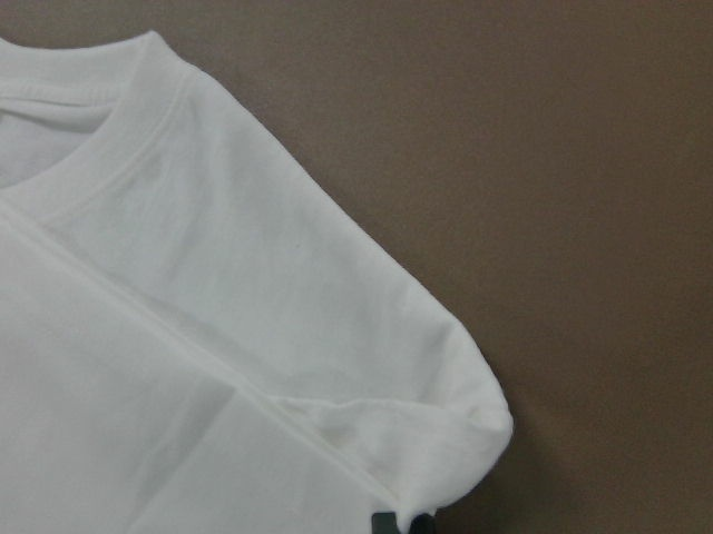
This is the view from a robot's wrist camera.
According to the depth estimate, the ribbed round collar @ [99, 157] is twenty-one centimetres from the camera.
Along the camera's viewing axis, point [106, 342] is nineteen centimetres out.
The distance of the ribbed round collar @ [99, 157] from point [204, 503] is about fourteen centimetres.
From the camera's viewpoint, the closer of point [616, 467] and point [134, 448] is point [616, 467].
